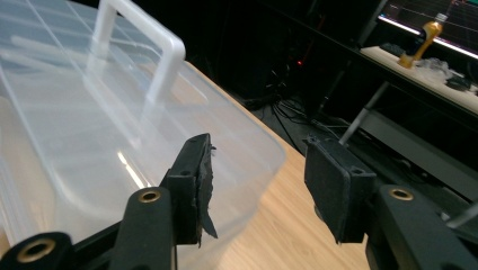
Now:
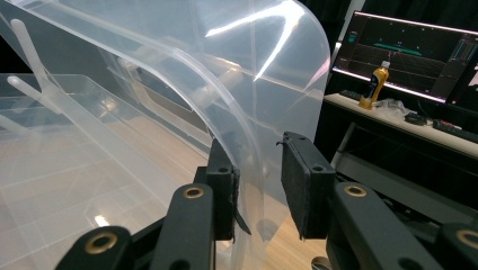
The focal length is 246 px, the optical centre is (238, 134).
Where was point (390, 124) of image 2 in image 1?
[427, 87]
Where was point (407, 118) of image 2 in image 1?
[449, 82]
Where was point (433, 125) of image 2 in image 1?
[476, 91]
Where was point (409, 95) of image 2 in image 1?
[460, 55]
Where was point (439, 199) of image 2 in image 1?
[460, 167]
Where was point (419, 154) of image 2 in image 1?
[453, 120]
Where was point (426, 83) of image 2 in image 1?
out of view
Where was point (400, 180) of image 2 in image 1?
[424, 144]
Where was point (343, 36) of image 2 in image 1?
out of view
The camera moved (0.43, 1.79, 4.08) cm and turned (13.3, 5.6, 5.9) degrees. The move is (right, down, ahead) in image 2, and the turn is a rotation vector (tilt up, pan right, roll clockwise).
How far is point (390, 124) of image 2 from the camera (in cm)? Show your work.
Same point in image 1: (427, 87)
Lens distortion: small
Without the rotation = (427, 87) rotated by (-13.3, -5.6, -5.9) degrees = (385, 129)
Shift in x = 385 - 390 = -5 px, too small to triangulate
Estimated depth: about 94.9 cm
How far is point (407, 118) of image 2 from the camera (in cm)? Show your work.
Same point in image 1: (449, 82)
Lens distortion: small
Without the rotation = (449, 82) rotated by (-13.3, -5.6, -5.9) degrees = (402, 123)
Shift in x = 402 - 407 = -5 px, too small to triangulate
Estimated depth: about 110.2 cm
